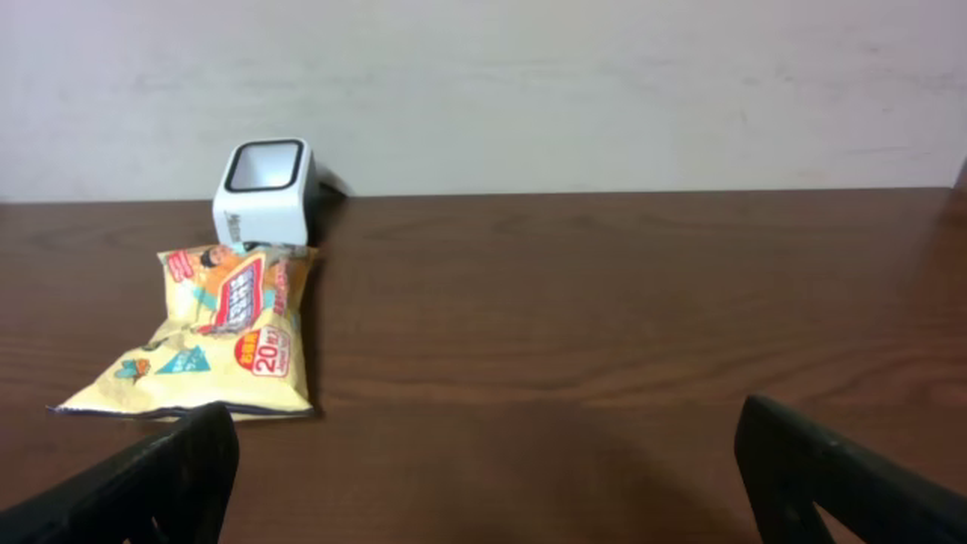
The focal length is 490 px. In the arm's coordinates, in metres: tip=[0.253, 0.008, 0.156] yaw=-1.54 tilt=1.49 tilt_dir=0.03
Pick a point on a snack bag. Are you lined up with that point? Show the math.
Snack bag: pixel (219, 355)
Where the gripper would land if lowered straight down: below the image
Gap right in the image ~ -0.165 m
Gap up in the image ~ 0.168 m
Image right, in the arm's axes = (cos(yaw), sin(yaw)) = (cos(-1.54), sin(-1.54)) = (0.031, -1.000)
Image up, in the arm's axes = (-sin(yaw), cos(yaw)) = (1.000, 0.031)
Move = gap right * image right + gap up * image up = -0.165 * (0.031, -1.000) + 0.168 * (1.000, 0.031) = (0.163, 0.170) m
Target = tip + move = (0.253, 0.008) + (0.163, 0.170) = (0.416, 0.178) m
Distance to move = sqrt(0.163**2 + 0.170**2) = 0.236 m
Lined up (within 0.02 m)? 0.236 >= 0.02, so no
